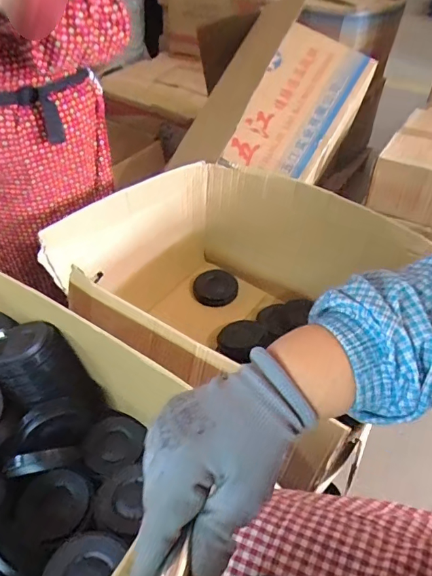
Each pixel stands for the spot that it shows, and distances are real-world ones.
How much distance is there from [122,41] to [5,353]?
563 mm

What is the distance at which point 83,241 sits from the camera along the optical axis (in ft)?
3.295

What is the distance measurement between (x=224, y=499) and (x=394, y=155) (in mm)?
1371

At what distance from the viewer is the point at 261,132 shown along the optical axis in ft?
4.044

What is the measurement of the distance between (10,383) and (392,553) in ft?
2.080

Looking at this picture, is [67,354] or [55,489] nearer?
[55,489]

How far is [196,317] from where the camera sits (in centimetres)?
139.9

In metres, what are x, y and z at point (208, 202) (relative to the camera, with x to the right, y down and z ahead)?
(-0.020, -0.220, 1.133)

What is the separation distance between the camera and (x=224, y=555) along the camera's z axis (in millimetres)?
250

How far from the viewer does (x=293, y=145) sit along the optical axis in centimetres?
123.3

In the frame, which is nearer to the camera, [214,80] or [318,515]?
[318,515]

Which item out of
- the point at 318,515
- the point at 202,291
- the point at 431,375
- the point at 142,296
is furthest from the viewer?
the point at 142,296

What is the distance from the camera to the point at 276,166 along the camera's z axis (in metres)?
1.228

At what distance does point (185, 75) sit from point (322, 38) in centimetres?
124.9

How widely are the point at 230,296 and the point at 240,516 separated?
3.147 ft

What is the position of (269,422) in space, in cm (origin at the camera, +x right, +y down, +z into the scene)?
(3.2, 8.0, 26.4)

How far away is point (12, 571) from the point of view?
553 mm

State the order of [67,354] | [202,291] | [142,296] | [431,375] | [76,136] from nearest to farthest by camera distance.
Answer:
1. [431,375]
2. [67,354]
3. [76,136]
4. [202,291]
5. [142,296]

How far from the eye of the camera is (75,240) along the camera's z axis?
983mm

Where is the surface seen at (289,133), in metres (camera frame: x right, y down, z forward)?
(0.204, -0.433, 1.241)

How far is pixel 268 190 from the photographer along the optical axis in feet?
3.574

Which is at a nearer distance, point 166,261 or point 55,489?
point 55,489

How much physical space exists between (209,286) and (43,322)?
0.496m
